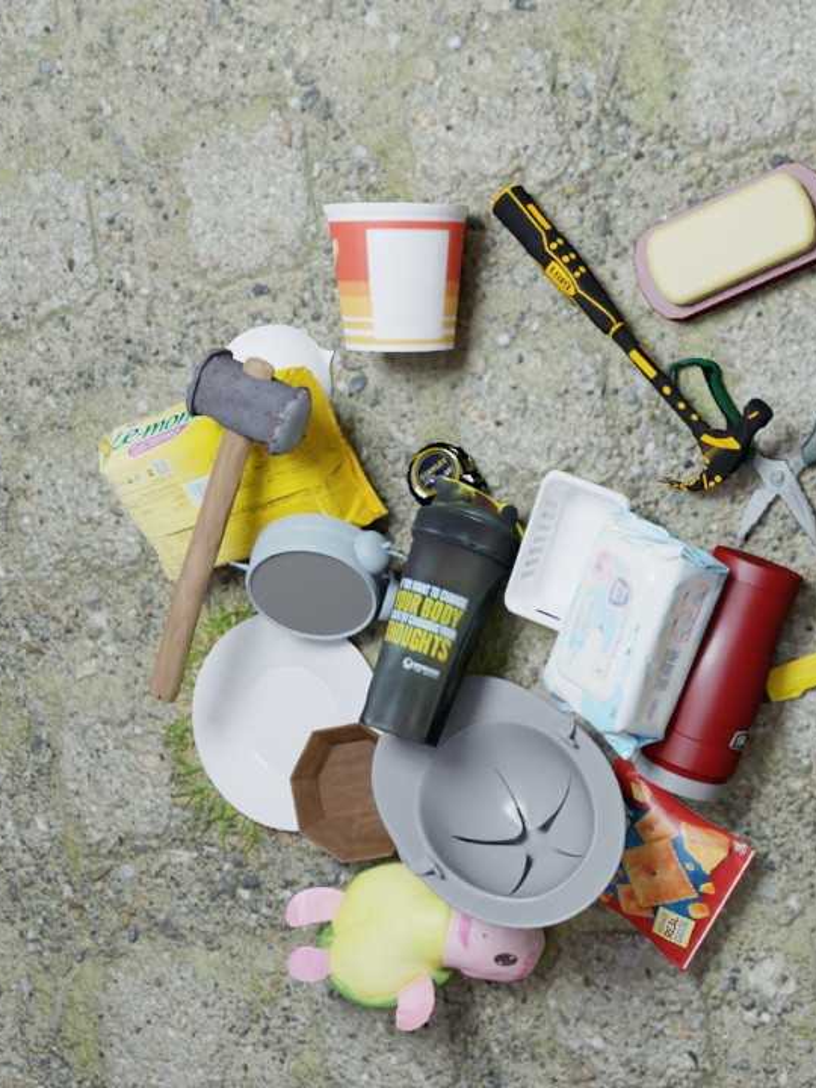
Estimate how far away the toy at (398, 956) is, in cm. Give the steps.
Edge pixels: (309, 887), (510, 981)
Real size across the view ~ 19.9 cm
Apparent size = sqrt((510 - 309)**2 + (981 - 887)**2) = 222 px
Focal length ~ 1390 px
Depth = focal length * real size / apparent size = 1390 * 19.9 / 222 = 124.6 cm
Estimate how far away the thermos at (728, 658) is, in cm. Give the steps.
Edge pixels: (764, 558), (673, 792)
Real size across the view ~ 20.8 cm
Apparent size = sqrt((764 - 673)**2 + (792 - 558)**2) = 251 px
Depth = focal length * real size / apparent size = 1390 * 20.8 / 251 = 115.2 cm
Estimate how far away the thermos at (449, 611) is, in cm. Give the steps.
Edge pixels: (480, 490), (398, 737)
Real size across the view ~ 22.4 cm
Apparent size = sqrt((480 - 398)**2 + (737 - 490)**2) = 260 px
Depth = focal length * real size / apparent size = 1390 * 22.4 / 260 = 119.8 cm
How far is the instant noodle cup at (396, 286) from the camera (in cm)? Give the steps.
Edge pixels: (395, 202), (395, 352)
Real size across the view ~ 13.0 cm
Apparent size = 352 - 202 = 150 px
Depth = focal length * real size / apparent size = 1390 * 13.0 / 150 = 120.5 cm
